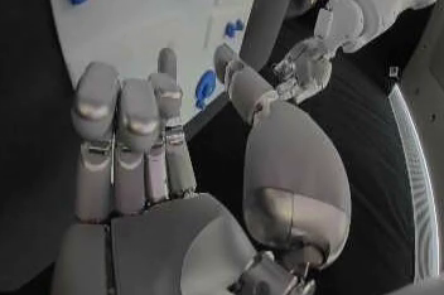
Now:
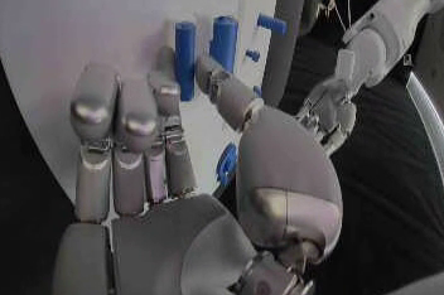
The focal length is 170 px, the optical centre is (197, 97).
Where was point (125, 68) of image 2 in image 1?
out of view
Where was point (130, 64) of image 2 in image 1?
out of view
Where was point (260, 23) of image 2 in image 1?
out of view
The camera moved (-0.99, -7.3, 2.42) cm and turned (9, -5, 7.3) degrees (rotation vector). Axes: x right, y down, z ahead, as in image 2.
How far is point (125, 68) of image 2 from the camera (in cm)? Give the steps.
In image 1: out of view, so can't triangulate
Depth by eye ≈ 11.5 cm
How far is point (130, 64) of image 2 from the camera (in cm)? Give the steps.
In image 1: out of view, so can't triangulate
Depth by eye ≈ 11.7 cm
